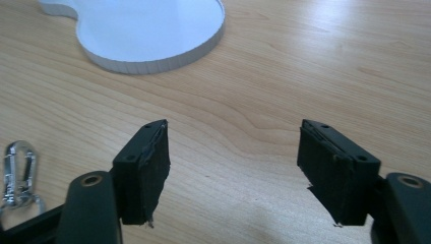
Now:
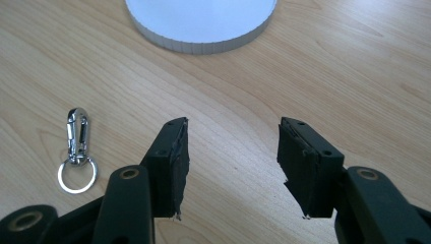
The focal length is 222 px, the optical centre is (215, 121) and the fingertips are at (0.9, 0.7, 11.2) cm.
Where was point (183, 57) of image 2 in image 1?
[140, 78]
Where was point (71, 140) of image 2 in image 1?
[9, 175]
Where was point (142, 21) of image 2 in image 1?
[94, 51]
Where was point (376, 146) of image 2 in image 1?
[357, 129]
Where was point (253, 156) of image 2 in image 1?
[226, 160]
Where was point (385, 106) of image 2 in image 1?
[349, 88]
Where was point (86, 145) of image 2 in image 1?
[31, 182]
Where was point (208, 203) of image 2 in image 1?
[181, 222]
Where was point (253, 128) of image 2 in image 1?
[221, 132]
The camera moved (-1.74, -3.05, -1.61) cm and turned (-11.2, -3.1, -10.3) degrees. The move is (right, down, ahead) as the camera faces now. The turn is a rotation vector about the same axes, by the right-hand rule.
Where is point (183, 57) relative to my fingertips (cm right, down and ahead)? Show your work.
In image 1: (140, 78)
Lens distortion: small
With the camera's turn undone = (140, 78) rotated by (11.2, 3.1, 10.3) degrees = (162, 19)
Disparity in y = 19 - 57 = -38 px
Pixels from centre = 19 - 121 = -102 px
Depth = (focal length * move down - pixels from centre * move ahead) / disparity = (222 * (-3.05) - (-102) * (-1.61)) / (-38) = (-677.1 - 164.22) / (-38) = -841.32 / (-38) = 22.1 cm
Right of the camera = (x - centre x) * depth / focal length = (183 - 215) * 22.1 / 222 = -3.2 cm
Down from the camera = (y - centre y) * depth / focal length = (57 - 121) * 22.1 / 222 = -6.4 cm
From the fingertips = (right, down, depth) - fingertips = (-3.2, -6.4, 22.1) - (0.9, 0.7, 11.2) = (-4.1, -7.1, 10.9) cm
Between the fingers? no
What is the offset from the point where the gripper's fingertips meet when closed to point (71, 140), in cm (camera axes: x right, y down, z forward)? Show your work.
In image 1: (9, 175)
Lens distortion: small
With the camera's turn undone = (9, 175) rotated by (11.2, 3.1, 10.3) degrees = (30, 95)
Disparity in y = 95 - 140 = -45 px
Pixels from centre = 95 - 121 = -26 px
Depth = (focal length * move down - pixels from centre * move ahead) / disparity = (222 * (-3.05) - (-26) * (-1.61)) / (-45) = (-677.1 - 41.86) / (-45) = -718.96 / (-45) = 16.0 cm
Right of the camera = (x - centre x) * depth / focal length = (71 - 215) * 16.0 / 222 = -10.4 cm
Down from the camera = (y - centre y) * depth / focal length = (140 - 121) * 16.0 / 222 = 1.4 cm
From the fingertips = (right, down, depth) - fingertips = (-10.4, 1.4, 16.0) - (0.9, 0.7, 11.2) = (-11.3, 0.7, 4.8) cm
Between the fingers? no
